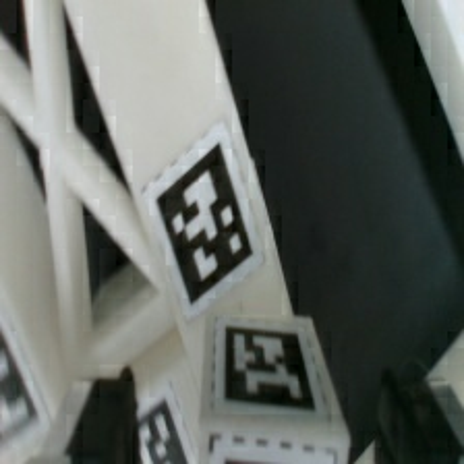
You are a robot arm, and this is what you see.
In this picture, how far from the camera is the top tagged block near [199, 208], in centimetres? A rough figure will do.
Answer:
Approximately 9 cm
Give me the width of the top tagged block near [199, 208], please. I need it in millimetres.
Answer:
Approximately 25 mm
